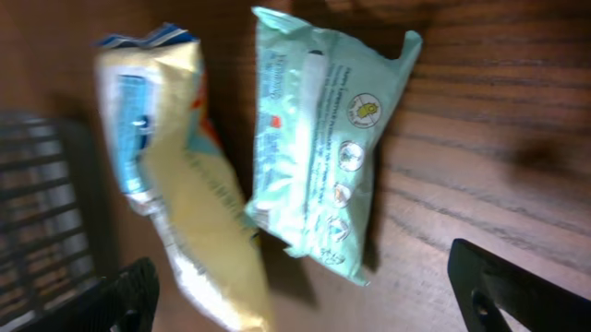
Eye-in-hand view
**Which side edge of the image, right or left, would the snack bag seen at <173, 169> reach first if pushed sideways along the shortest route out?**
Left

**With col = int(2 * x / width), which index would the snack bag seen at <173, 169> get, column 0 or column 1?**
Column 0

